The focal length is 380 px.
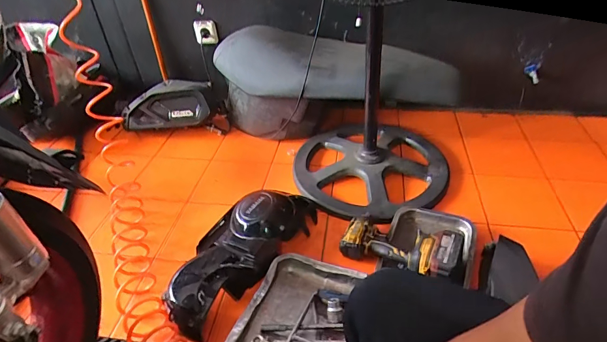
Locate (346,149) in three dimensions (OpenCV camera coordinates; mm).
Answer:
(135, -66, 1174)

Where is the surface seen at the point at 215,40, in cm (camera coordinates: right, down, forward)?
(-35.6, -52.7, 152.1)

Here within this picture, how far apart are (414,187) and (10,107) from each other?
4.597 ft

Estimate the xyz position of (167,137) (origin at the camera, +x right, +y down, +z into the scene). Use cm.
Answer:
(-50.1, -12.4, 139.2)

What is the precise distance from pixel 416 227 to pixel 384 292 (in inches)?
20.98

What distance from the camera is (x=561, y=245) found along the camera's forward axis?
92.4 cm

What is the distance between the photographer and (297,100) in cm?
118.1

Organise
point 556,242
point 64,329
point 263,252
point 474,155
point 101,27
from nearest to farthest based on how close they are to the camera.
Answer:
1. point 64,329
2. point 263,252
3. point 556,242
4. point 474,155
5. point 101,27

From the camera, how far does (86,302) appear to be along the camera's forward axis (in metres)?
0.632

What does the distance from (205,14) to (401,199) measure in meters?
1.116

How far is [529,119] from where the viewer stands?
4.343 ft

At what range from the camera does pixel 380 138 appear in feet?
4.235

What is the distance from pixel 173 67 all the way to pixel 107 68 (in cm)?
33.1

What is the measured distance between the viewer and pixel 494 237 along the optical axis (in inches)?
37.15

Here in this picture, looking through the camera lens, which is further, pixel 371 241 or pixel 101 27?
pixel 101 27

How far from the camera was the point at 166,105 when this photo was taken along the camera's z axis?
1.313 meters

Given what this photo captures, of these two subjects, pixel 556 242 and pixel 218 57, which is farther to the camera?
pixel 218 57

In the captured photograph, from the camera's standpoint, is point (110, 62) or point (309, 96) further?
point (110, 62)

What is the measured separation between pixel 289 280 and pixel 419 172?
0.513m

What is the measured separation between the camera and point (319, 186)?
3.562ft

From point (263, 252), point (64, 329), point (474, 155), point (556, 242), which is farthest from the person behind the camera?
point (474, 155)

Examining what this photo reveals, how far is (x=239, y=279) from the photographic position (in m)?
0.788

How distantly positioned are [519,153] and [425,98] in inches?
22.22
